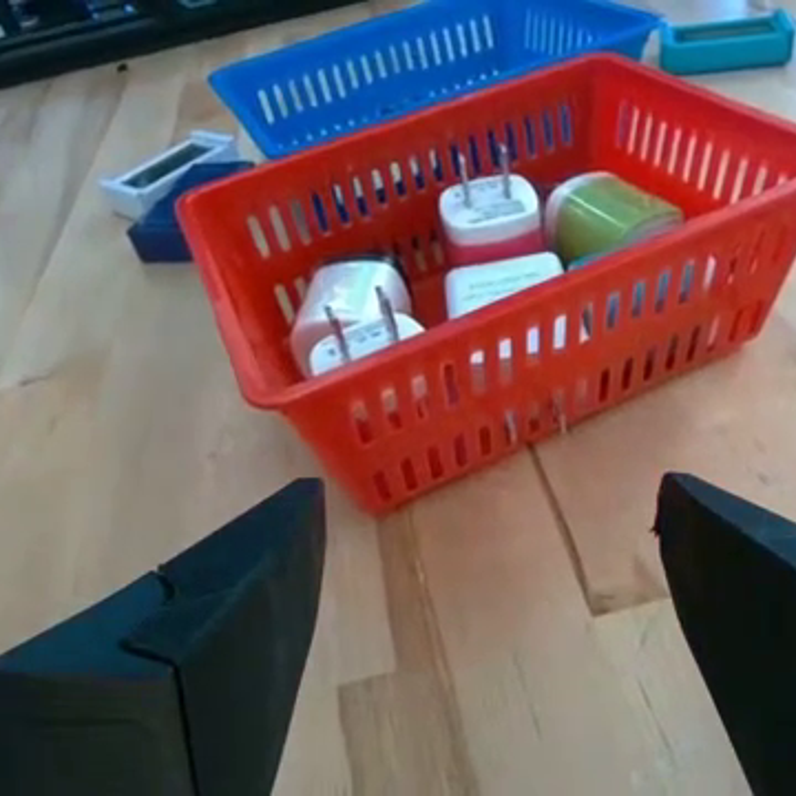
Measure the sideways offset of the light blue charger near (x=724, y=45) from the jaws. 12.8 cm to the right.
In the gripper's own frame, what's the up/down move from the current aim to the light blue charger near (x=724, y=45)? 9.4 cm up.
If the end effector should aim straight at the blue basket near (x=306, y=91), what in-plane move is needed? 7.2 cm to the left, 7.1 cm up.
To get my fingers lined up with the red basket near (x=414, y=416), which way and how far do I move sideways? 1.7 cm to the left.
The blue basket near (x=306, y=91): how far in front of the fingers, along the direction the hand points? 25.5 cm.
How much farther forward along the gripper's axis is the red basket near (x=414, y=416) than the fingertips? 5.5 cm.
